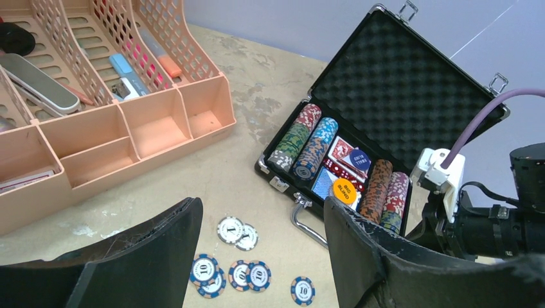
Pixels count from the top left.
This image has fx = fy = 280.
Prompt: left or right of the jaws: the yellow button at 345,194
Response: Easy: right.

